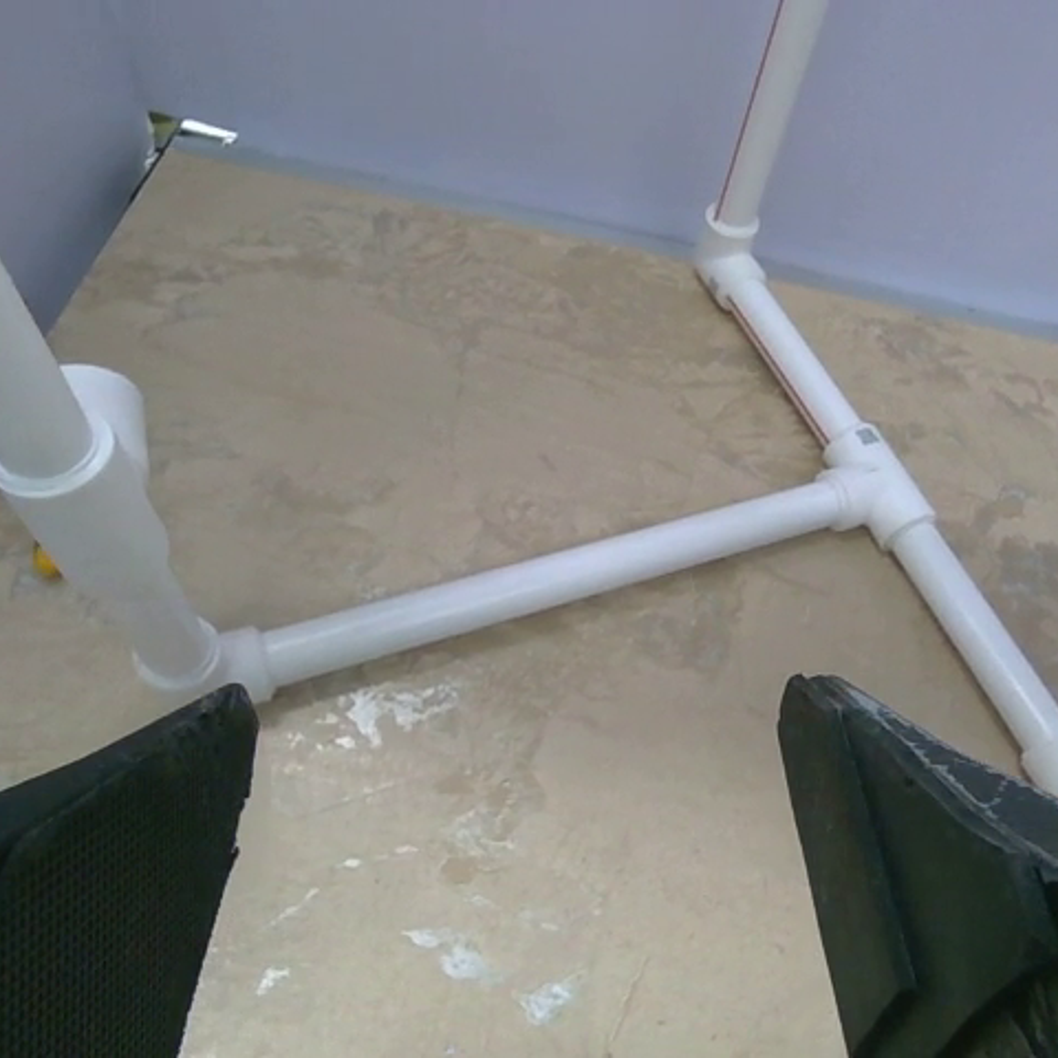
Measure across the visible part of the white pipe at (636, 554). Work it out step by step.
Real size ≈ 29.7 cm
Edge pixels: (266, 661), (842, 495)
Size in the image = √((842 − 266)² + (661 − 495)²) = 599 px
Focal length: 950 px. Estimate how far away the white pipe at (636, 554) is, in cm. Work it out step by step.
Depth = focal length × real size / size in the image = 950 × 29.7 / 599 = 47.1 cm
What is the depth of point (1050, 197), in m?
0.600
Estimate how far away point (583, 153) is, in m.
0.623
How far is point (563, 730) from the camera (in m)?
0.436
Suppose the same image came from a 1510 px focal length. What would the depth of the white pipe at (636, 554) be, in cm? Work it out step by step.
Depth = focal length × real size / size in the image = 1510 × 29.7 / 599 = 74.9 cm
